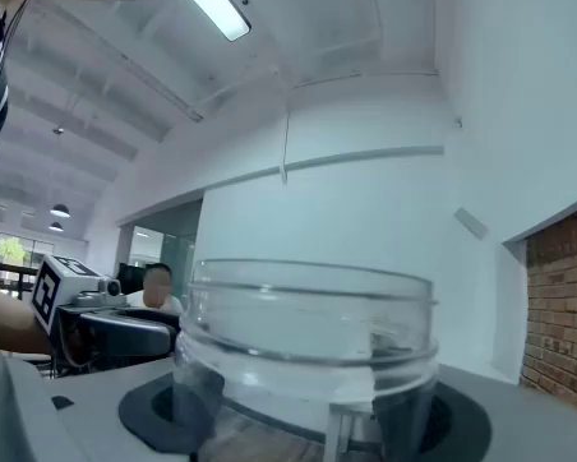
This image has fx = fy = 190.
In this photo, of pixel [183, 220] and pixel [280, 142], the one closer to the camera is pixel [280, 142].
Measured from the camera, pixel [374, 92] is 140 cm away.
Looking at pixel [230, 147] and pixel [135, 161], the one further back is pixel [135, 161].
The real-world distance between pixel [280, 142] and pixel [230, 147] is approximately 66 cm.
